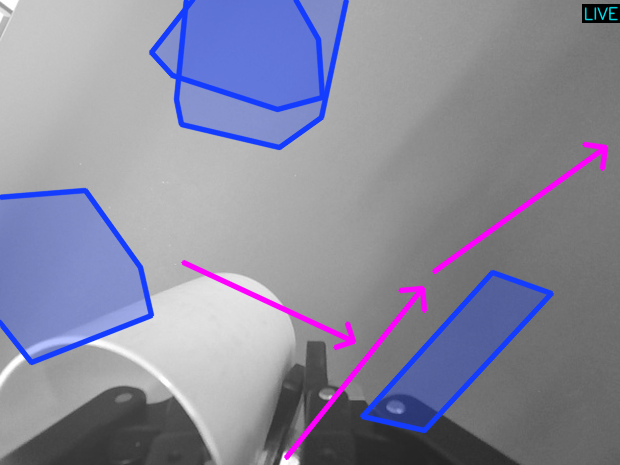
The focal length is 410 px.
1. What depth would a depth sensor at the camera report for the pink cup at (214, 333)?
Approximately 11.8 cm.
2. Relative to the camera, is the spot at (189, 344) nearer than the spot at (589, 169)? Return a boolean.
true
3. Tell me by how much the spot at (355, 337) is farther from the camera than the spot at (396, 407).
My estimate is 40.5 cm.
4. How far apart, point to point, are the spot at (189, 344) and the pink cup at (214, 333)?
My estimate is 1.0 cm.
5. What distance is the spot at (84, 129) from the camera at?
46.7 cm.
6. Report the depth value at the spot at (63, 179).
Around 48.5 cm.
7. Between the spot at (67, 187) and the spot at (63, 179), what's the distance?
It's about 1.0 cm.
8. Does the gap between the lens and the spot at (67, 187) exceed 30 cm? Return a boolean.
true
